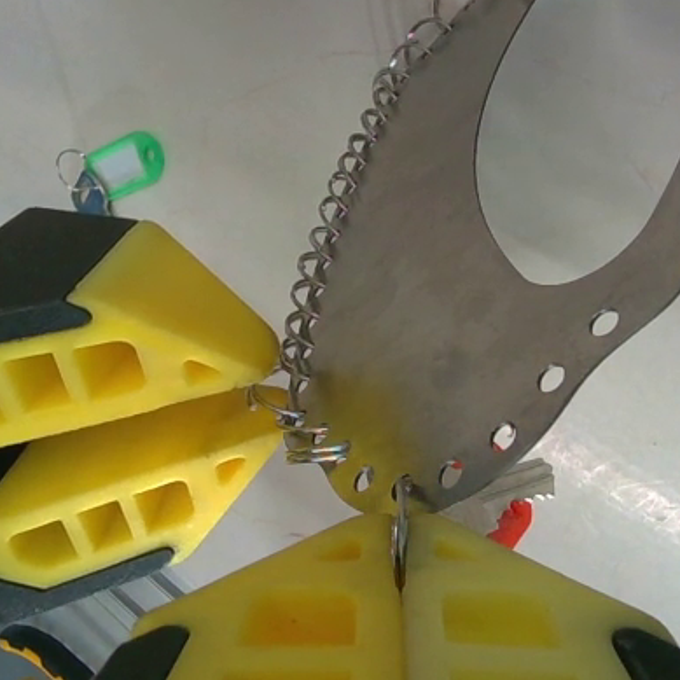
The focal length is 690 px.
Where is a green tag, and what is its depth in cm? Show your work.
Position in the image: (128, 165)
Opposite edges: (115, 140), (139, 189)
Size in the image = √((139 - 115)² + (189 - 140)²) = 55 px
True size ≈ 2.4 cm
Distance = focal length · true size / size in the image = 690 · 2.4 / 55 = 30.1 cm
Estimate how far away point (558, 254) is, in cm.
21.2
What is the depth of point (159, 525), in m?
0.139
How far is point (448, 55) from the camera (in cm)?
21.5
